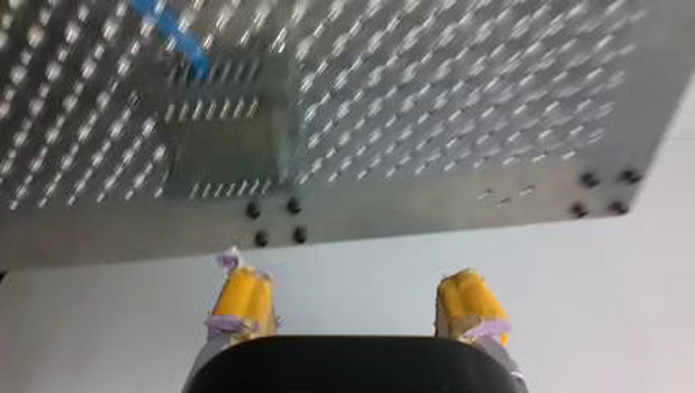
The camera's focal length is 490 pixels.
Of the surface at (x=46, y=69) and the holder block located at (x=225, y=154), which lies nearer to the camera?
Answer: I'd say the surface at (x=46, y=69).
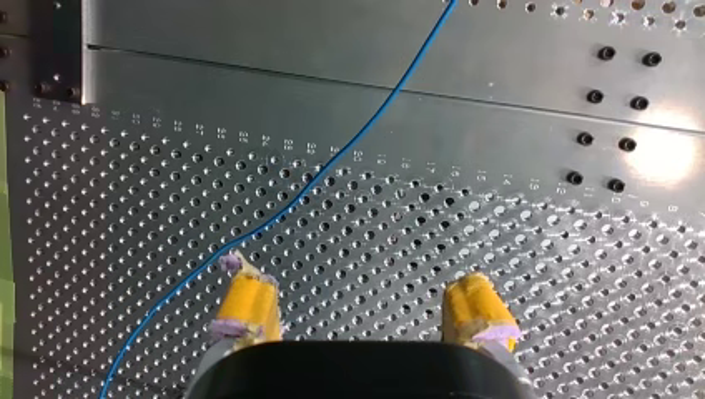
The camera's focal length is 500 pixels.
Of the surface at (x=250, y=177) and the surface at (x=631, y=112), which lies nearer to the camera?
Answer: I'd say the surface at (x=631, y=112).
